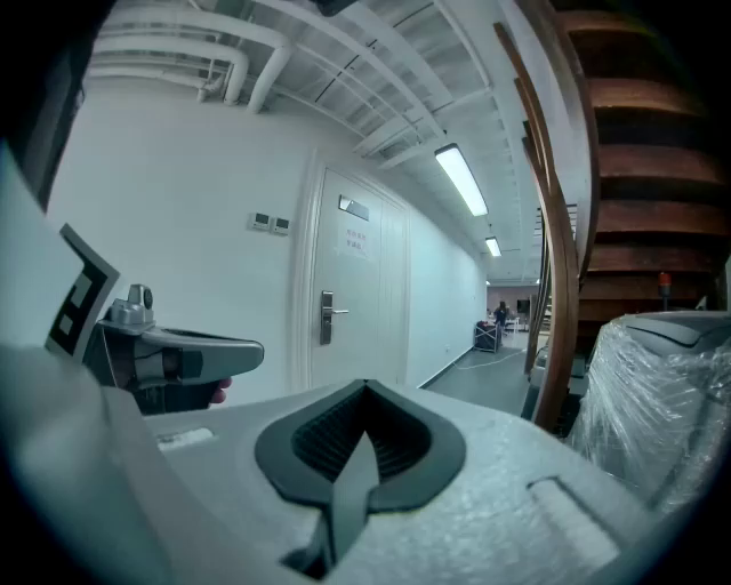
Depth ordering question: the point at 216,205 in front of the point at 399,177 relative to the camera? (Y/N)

Y.

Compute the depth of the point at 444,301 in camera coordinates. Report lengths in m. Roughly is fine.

2.1

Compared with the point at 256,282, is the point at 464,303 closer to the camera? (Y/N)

N.

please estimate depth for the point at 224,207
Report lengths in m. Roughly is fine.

0.6

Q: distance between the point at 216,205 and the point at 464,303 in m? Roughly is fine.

3.2

